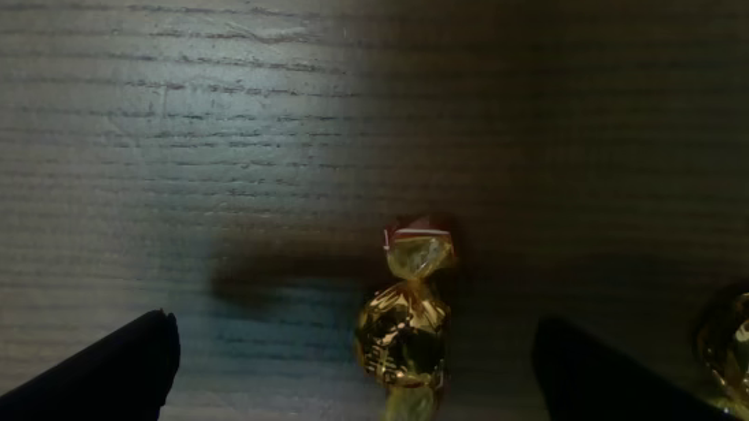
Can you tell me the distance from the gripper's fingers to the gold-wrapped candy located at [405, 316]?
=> 0.010 meters
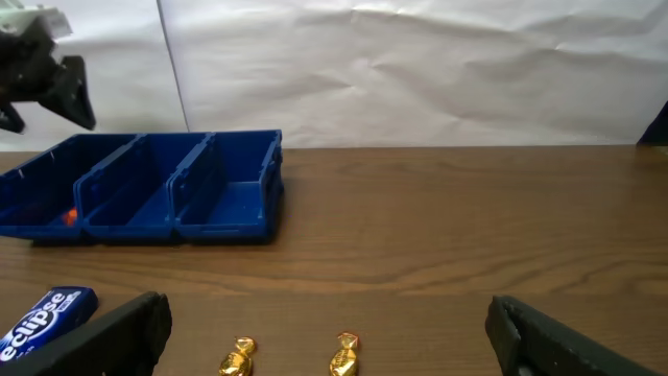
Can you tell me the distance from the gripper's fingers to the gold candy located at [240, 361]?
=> 0.201 meters
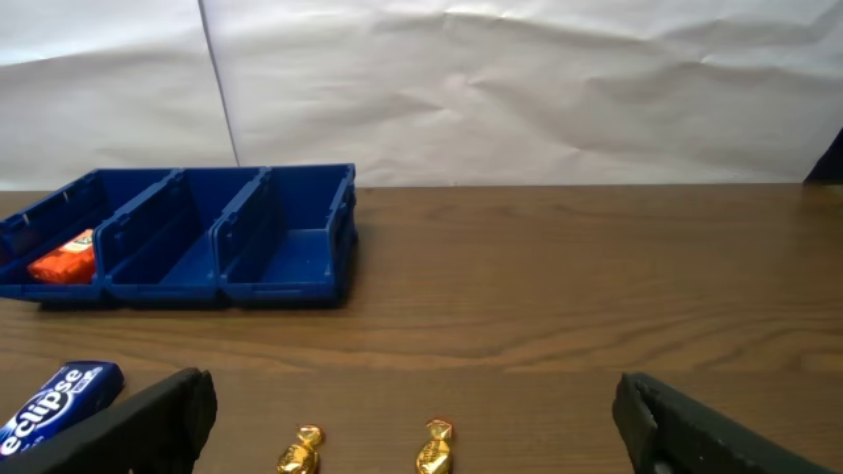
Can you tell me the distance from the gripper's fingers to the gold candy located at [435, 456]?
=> 0.188 meters
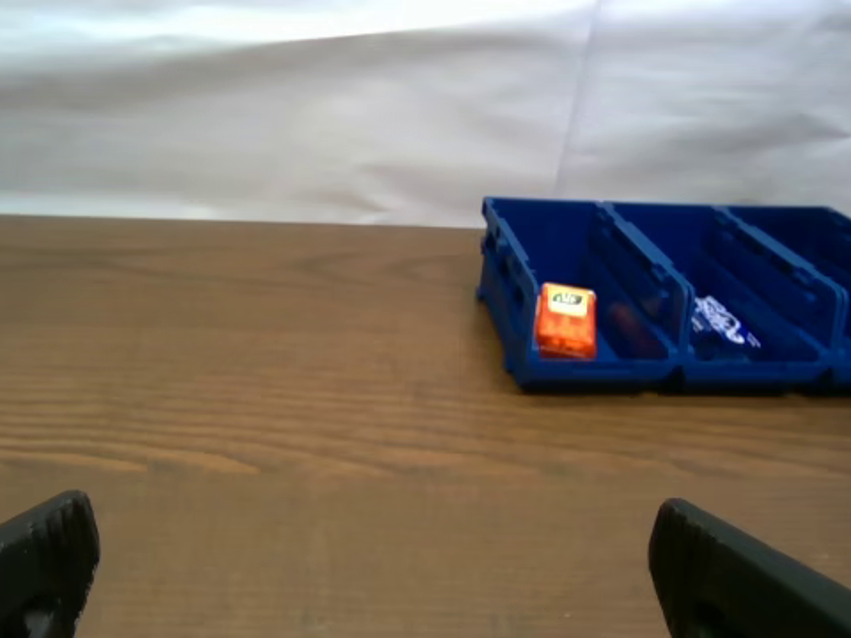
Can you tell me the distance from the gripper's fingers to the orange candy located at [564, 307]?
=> 0.332 meters
